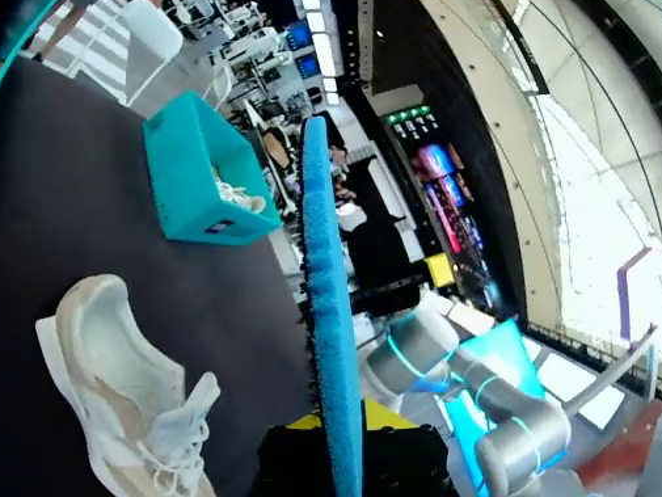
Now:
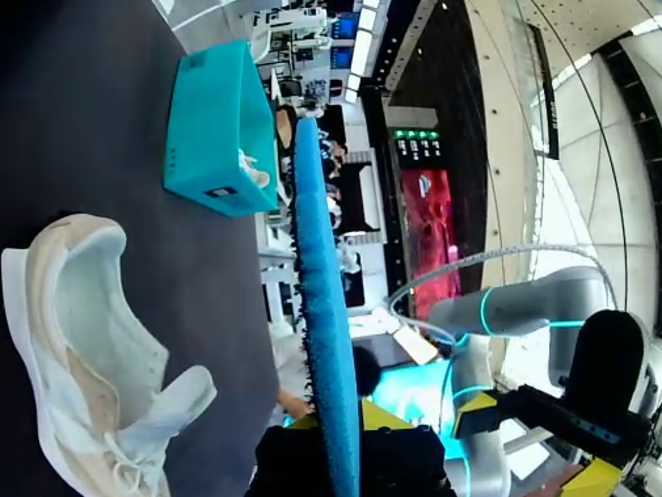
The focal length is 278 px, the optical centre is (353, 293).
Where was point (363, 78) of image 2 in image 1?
[337, 77]
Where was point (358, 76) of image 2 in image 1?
[332, 78]
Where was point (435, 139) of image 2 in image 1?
[428, 113]
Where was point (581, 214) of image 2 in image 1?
[590, 140]
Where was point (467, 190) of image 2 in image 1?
[476, 152]
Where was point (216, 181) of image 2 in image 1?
[210, 219]
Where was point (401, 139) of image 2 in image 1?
[396, 123]
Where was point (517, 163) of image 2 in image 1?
[512, 110]
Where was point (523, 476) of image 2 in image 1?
[603, 424]
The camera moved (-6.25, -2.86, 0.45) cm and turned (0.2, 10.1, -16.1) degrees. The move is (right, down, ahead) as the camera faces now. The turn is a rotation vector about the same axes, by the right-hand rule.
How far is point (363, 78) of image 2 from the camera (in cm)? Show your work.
Same point in image 1: (337, 77)
Lens distortion: too large to triangulate
Depth ≈ 584.7 cm
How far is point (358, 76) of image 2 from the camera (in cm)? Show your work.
Same point in image 1: (332, 78)
Lens distortion: too large to triangulate
Depth ≈ 570.8 cm
